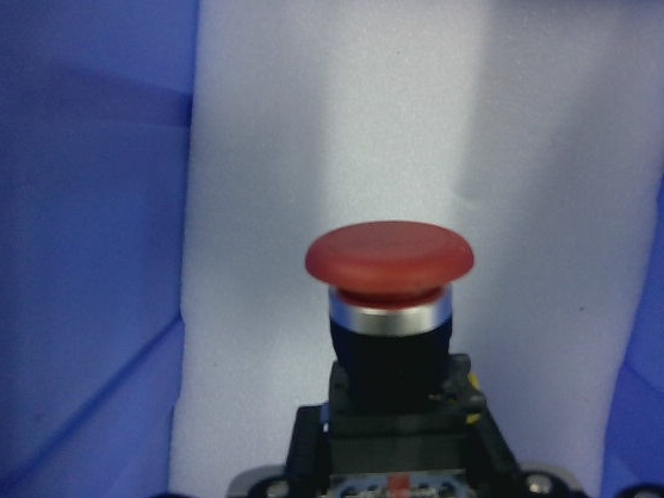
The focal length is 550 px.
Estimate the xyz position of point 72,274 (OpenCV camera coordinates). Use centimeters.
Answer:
(-6.3, 0.6, 13.7)

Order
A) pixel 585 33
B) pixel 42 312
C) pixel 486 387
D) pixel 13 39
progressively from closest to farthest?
pixel 13 39
pixel 42 312
pixel 585 33
pixel 486 387

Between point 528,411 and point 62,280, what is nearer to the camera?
point 62,280

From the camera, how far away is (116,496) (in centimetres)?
18.0

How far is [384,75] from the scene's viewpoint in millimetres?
197

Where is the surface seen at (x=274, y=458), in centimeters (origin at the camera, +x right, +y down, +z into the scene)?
(-2.3, 8.5, 22.8)

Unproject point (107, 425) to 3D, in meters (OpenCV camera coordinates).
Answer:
(-0.066, 0.052, 0.167)

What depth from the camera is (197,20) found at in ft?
0.642

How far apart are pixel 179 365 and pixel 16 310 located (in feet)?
0.350

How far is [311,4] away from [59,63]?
0.331 feet

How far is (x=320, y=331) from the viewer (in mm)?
216

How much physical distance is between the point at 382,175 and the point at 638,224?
97mm

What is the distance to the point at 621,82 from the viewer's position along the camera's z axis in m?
0.194

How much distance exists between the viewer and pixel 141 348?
185 millimetres

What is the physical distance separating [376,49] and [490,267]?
0.298ft

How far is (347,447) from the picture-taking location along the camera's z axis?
136 mm

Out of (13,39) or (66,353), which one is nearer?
(13,39)

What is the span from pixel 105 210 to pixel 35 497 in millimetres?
71

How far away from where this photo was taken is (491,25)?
0.633 ft

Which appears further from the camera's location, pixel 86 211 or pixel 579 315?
pixel 579 315

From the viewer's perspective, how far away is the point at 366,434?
0.445 ft

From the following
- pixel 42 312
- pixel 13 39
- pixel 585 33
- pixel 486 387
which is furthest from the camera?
pixel 486 387

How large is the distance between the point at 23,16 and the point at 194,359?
14.5cm
